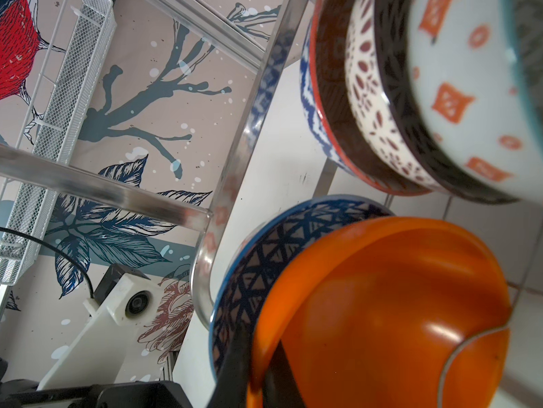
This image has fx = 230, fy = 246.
[request] Does the camera see point (58, 309) from a shorter distance than the dark blue geometric bowl @ (249, 269)? (Y/N)
[reply] N.
[request] Estimate depth: point (205, 197). Answer in m.
[reply] 0.567
[request] Need depth of point (73, 211) from the camera. Answer in m.
[reply] 0.444
[request] I'd like to know the distance between point (205, 197) and point (67, 302). Answer in m.
[reply] 0.364
[request] Measure how far point (105, 326) and the dark blue geometric bowl @ (249, 269) are from each other. Answer in m.
[reply] 0.155
